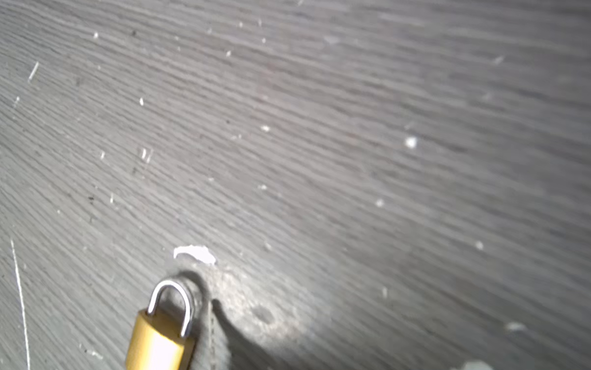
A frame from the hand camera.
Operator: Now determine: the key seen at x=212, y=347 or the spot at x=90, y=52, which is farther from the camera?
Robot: spot at x=90, y=52
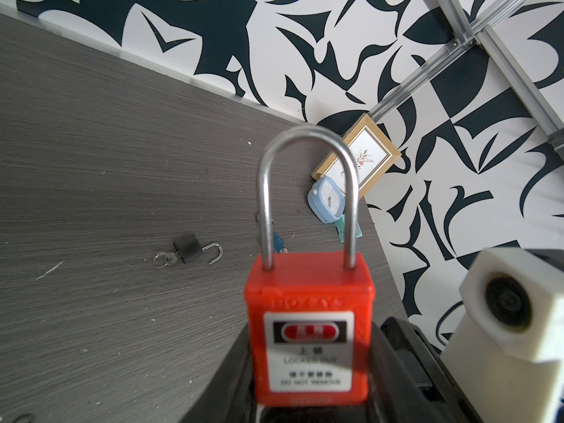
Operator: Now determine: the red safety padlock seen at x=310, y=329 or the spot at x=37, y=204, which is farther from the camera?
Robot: spot at x=37, y=204
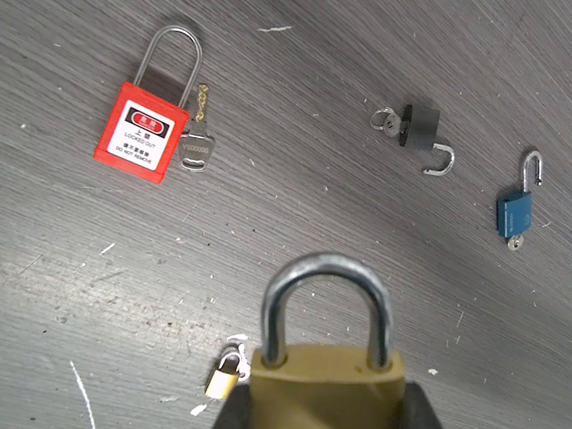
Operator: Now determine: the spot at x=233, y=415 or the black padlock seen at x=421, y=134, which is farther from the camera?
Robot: black padlock seen at x=421, y=134
